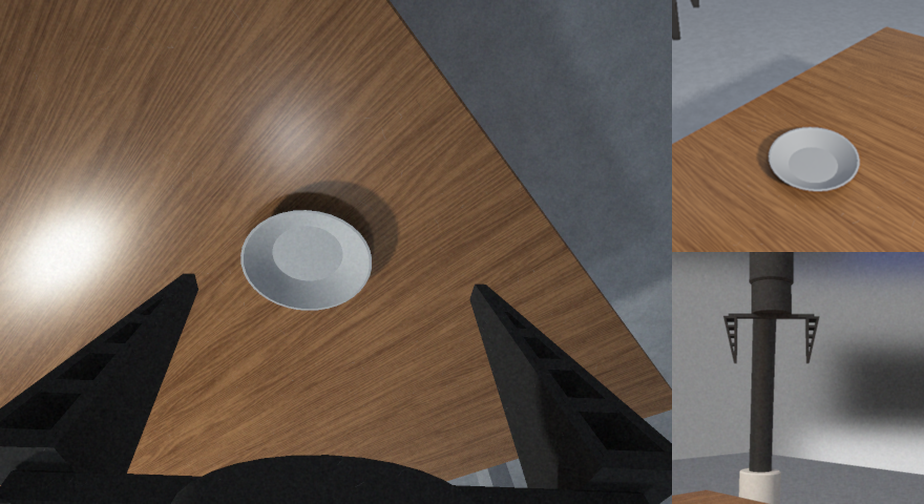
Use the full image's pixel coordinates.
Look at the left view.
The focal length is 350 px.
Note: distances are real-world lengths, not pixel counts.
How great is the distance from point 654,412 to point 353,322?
25.51 inches

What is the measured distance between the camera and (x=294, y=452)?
2.551 feet

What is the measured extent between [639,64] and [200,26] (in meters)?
1.073

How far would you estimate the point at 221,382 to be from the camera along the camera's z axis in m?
0.600

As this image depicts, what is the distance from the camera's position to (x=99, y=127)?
1.080ft

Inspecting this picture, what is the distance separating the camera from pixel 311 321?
0.502 meters

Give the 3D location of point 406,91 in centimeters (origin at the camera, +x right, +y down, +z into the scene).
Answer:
(6.2, -14.3, 31.1)

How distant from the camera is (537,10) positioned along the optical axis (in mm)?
789

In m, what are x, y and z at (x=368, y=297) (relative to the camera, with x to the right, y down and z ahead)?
(0.044, 0.062, 0.473)

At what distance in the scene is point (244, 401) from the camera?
639 mm

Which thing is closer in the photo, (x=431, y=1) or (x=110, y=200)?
(x=110, y=200)

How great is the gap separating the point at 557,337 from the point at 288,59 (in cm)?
53.3

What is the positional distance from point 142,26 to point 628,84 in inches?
43.85

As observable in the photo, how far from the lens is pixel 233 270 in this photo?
441mm

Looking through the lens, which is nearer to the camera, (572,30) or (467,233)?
(467,233)

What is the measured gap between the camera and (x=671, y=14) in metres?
0.797

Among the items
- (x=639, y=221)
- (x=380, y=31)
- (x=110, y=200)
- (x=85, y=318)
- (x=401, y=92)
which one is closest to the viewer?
(x=380, y=31)
